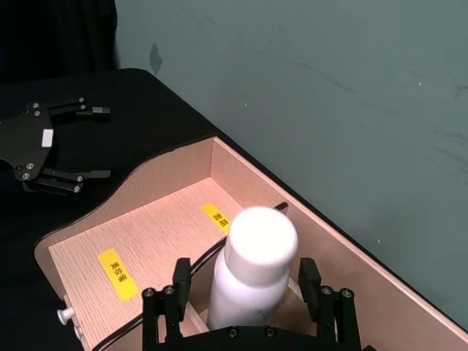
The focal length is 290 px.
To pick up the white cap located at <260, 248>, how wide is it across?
3.3 centimeters
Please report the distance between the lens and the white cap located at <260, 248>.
13.7 centimeters
